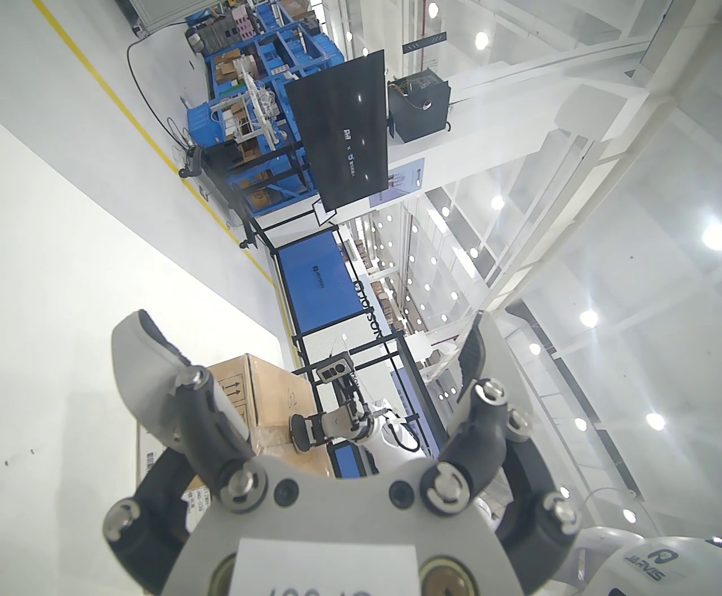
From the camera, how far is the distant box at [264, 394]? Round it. About 36 cm.
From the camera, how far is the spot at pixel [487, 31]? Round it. About 343 cm.
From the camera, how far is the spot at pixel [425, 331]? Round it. About 569 cm.
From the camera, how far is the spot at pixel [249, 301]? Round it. About 267 cm.
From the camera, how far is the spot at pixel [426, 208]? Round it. About 527 cm.
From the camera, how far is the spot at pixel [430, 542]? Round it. About 5 cm.
